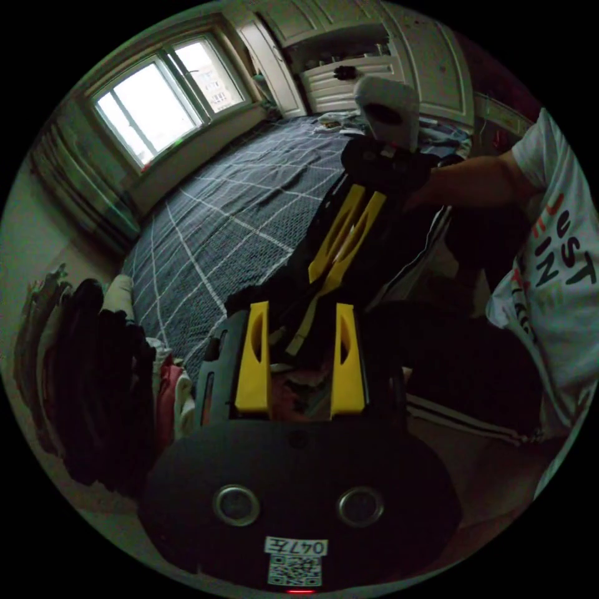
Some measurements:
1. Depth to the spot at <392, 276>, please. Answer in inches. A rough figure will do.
14
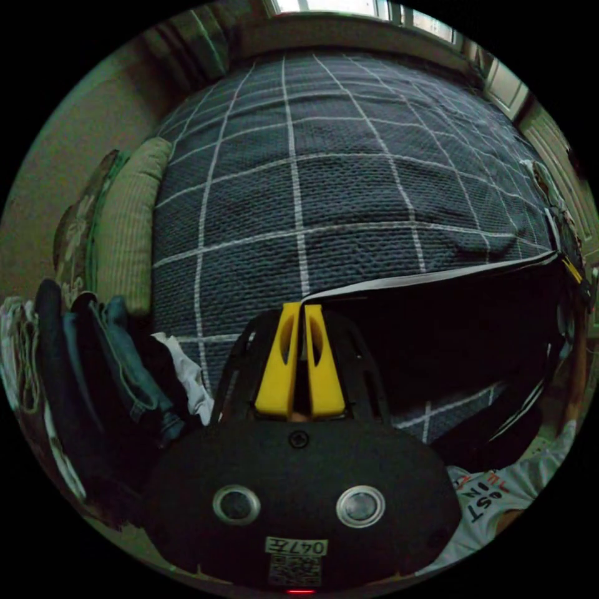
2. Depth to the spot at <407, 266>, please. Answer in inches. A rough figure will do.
12
